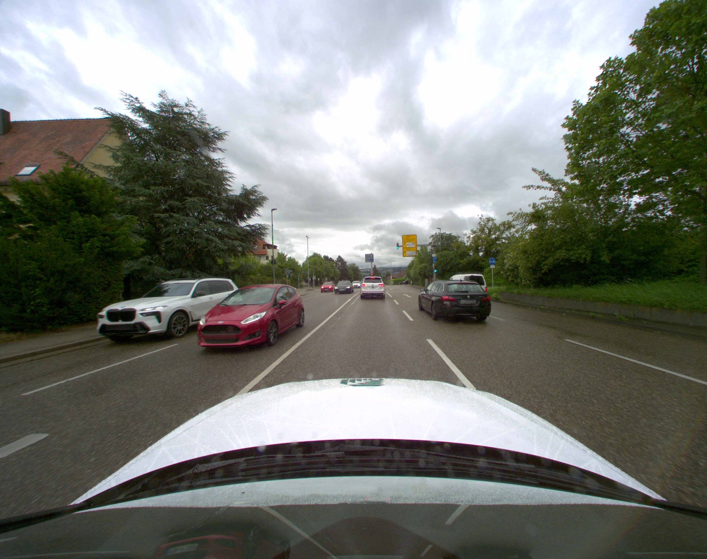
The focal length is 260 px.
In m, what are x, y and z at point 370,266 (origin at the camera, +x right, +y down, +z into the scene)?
(2.91, -2.72, 63.37)

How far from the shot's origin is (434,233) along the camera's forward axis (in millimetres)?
40530

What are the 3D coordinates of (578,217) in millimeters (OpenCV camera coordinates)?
(10055, -2721, 12082)

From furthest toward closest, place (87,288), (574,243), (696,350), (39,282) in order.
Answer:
(574,243) > (87,288) > (39,282) > (696,350)

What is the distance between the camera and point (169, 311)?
783cm

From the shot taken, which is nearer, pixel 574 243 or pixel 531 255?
pixel 574 243

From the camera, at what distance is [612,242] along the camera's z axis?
1074cm

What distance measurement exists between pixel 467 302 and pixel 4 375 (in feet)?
35.2

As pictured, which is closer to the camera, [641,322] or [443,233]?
[641,322]

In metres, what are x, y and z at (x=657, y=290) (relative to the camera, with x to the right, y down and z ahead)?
(9.35, 0.37, 8.27)

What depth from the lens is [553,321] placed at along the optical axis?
9.39 metres

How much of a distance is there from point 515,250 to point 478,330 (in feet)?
29.8

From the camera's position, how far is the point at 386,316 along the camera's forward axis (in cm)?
1060

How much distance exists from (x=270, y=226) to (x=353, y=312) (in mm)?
15698

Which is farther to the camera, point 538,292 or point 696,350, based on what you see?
point 538,292

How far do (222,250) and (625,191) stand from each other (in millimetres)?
22456

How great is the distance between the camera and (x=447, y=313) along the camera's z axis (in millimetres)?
8371

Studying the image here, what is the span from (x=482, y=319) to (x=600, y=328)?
3.21 m

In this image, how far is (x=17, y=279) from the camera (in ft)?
26.0

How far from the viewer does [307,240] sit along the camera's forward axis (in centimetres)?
5171

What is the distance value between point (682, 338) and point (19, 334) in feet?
61.2

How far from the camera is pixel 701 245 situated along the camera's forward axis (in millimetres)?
7726

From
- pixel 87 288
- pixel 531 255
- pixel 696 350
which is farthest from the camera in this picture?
pixel 531 255
